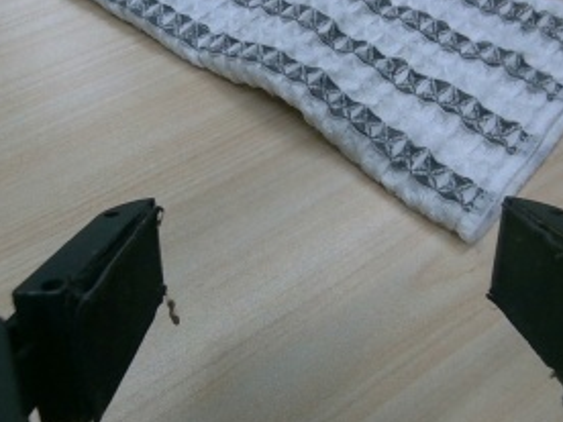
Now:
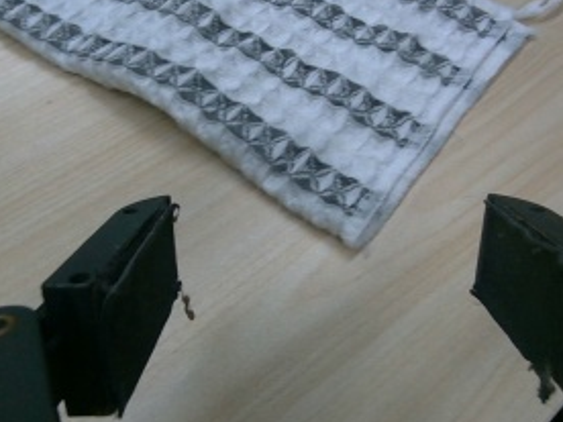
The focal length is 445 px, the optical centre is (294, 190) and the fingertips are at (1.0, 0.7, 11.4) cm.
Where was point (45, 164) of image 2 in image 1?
[179, 145]
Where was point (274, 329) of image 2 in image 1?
[396, 309]
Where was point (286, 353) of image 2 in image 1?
[408, 331]
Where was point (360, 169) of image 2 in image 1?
[473, 171]
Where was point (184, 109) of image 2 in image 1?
[313, 104]
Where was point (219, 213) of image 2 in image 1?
[339, 201]
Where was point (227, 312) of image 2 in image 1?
[350, 291]
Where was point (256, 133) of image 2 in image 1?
[376, 131]
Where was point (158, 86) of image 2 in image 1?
[290, 82]
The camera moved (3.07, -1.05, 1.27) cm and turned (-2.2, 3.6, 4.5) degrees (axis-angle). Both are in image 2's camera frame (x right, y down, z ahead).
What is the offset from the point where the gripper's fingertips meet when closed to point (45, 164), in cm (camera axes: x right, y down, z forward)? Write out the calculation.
In image 1: (179, 145)
Lens distortion: small
Without the rotation = (179, 145) rotated by (2.2, -3.6, -4.5) degrees = (144, 137)
Shift in x = 144 - 45 = 99 px
Pixels from centre = 144 - 294 = -150 px
Depth = (focal length * move right - pixels from centre * move ahead) / shift = (445 * 3.07 - (-150) * 1.27) / 99 = (1366.15 - (-190.5)) / 99 = 1556.65 / 99 = 15.7 cm
Right of the camera = (x - centre x) * depth / focal length = (45 - 294) * 15.7 / 445 = -8.8 cm
Down from the camera = (y - centre y) * depth / focal length = (164 - 190) * 15.7 / 445 = -0.9 cm
Offset = (right, down, depth) - fingertips = (-8.8, -0.9, 15.7) - (1.0, 0.7, 11.4) = (-9.8, -1.6, 4.3) cm
If I closed now, would that point be between the fingertips? no
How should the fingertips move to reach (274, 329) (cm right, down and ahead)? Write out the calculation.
In image 1: (396, 309)
Lens distortion: small
Without the rotation = (396, 309) rotated by (2.2, -3.6, -4.5) degrees = (374, 282)
Shift in x = 374 - 274 = 100 px
Pixels from centre = 374 - 294 = 80 px
Depth = (focal length * move right - pixels from centre * move ahead) / shift = (445 * 3.07 - 80 * 1.27) / 100 = (1366.15 - 101.6) / 100 = 1264.55 / 100 = 12.6 cm
Right of the camera = (x - centre x) * depth / focal length = (274 - 294) * 12.6 / 445 = -0.6 cm
Down from the camera = (y - centre y) * depth / focal length = (329 - 190) * 12.6 / 445 = 3.9 cm
Offset = (right, down, depth) - fingertips = (-0.6, 3.9, 12.6) - (1.0, 0.7, 11.4) = (-1.6, 3.2, 1.2) cm
If I closed now, would that point be between the fingertips? no
